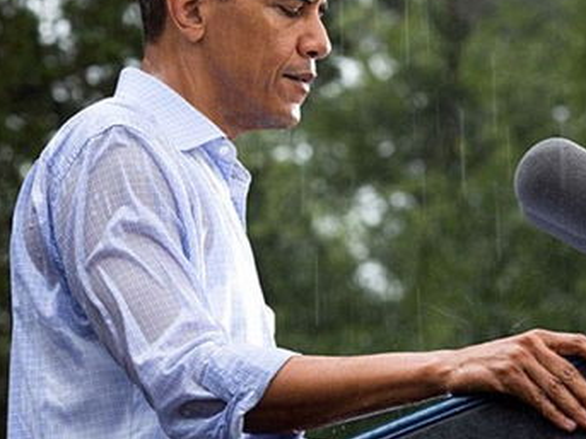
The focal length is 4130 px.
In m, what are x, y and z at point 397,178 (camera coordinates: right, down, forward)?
(1.11, -0.44, 44.02)

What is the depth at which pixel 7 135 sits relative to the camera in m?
27.7

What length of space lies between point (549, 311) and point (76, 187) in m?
29.9

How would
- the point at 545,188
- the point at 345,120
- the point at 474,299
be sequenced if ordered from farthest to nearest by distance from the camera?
1. the point at 345,120
2. the point at 474,299
3. the point at 545,188

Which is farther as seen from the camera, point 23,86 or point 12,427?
point 23,86

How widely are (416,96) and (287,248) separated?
480 centimetres

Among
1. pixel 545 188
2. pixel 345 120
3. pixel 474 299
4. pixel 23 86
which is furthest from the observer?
pixel 345 120

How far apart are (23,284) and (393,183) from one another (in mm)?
39447

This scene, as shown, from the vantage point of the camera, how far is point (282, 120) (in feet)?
15.9

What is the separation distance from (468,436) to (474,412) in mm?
24

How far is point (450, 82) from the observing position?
145 ft

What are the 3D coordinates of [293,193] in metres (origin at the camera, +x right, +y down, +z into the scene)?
(0.00, -0.26, 41.79)

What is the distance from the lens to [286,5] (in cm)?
475

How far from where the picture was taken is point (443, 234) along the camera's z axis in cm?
3823

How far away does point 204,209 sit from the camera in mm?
4527

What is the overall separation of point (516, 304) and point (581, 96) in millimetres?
2158

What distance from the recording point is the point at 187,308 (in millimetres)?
4154

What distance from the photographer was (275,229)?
131 feet

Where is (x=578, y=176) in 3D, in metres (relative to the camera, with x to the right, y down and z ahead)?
(0.28, -0.04, 4.12)

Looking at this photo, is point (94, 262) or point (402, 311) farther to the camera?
point (402, 311)

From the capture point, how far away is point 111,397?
437 centimetres

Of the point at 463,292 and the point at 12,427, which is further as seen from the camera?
the point at 463,292

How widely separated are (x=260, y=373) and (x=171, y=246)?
0.90 feet
